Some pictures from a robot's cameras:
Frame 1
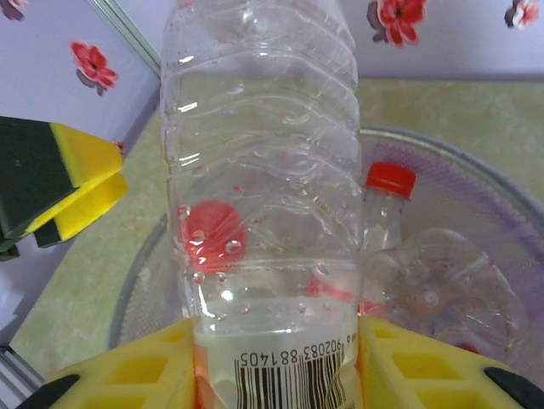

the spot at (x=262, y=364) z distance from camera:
0.062 m.
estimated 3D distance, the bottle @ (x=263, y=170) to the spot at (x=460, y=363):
0.057 m.
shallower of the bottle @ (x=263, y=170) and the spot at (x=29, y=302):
The bottle @ (x=263, y=170).
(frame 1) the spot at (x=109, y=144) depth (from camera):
0.188 m.
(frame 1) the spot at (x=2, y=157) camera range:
0.153 m.
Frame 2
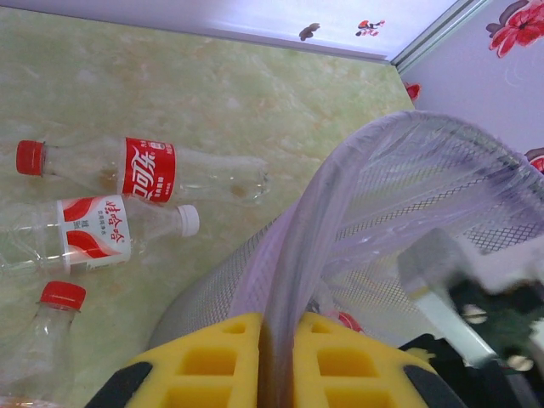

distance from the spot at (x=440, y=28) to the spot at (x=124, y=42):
0.640 m.
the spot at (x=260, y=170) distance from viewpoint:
0.447 m.
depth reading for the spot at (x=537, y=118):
0.622 m.
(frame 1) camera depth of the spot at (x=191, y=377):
0.067 m.
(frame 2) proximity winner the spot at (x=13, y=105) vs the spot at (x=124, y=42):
The spot at (x=13, y=105).
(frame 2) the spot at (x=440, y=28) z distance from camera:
0.708 m.
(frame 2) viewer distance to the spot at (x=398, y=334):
0.272 m.
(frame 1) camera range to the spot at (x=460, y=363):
0.064 m.
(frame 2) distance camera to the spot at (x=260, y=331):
0.080 m.
